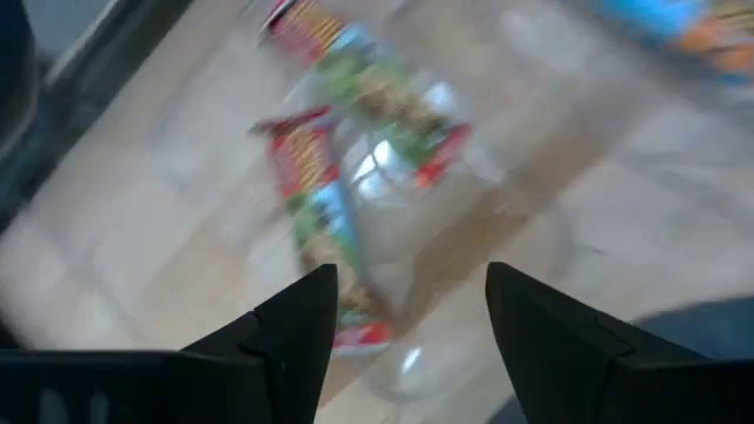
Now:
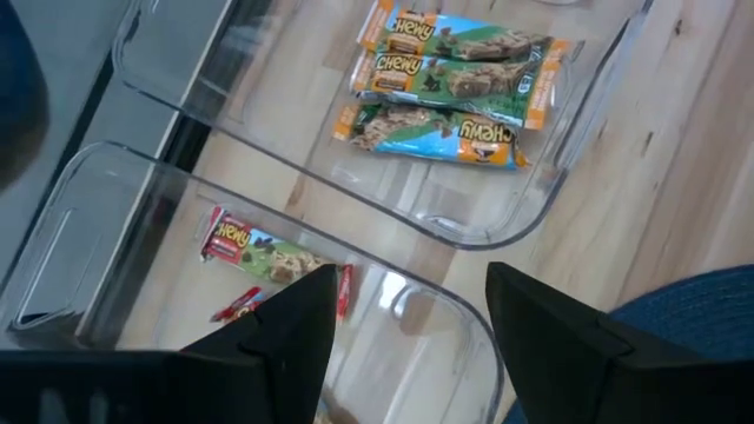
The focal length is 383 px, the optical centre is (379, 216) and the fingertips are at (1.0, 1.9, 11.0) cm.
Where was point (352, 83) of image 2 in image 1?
out of view
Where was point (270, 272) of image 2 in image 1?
[355, 94]
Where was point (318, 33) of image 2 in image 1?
out of view
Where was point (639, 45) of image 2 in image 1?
out of view
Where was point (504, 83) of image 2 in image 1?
out of view
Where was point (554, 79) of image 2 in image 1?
out of view
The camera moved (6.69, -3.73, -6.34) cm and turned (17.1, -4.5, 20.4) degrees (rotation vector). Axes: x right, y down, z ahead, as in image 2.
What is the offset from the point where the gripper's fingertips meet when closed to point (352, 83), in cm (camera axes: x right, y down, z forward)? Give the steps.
Match in image 1: out of view, so can't triangulate
Depth ≈ 28.1 cm
Right of the camera = (x - centre x) * depth / focal length = (352 - 379) * 28.1 / 383 = -2.0 cm
Down from the camera = (y - centre y) * depth / focal length = (83 - 216) * 28.1 / 383 = -9.8 cm
Offset = (right, down, depth) - fingertips = (-2.0, -9.8, 28.1) - (1.0, 1.9, 11.0) = (-3.0, -11.7, 17.1) cm
Would the fingertips close on that exact spot? no
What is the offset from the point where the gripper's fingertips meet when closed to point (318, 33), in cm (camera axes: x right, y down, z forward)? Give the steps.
Match in image 1: out of view, so can't triangulate
Depth ≈ 31.1 cm
Right of the camera = (x - centre x) * depth / focal length = (318 - 379) * 31.1 / 383 = -5.0 cm
Down from the camera = (y - centre y) * depth / focal length = (33 - 216) * 31.1 / 383 = -14.9 cm
Offset = (right, down, depth) - fingertips = (-5.0, -14.9, 31.1) - (1.0, 1.9, 11.0) = (-6.0, -16.8, 20.1) cm
Would the fingertips close on that exact spot? no
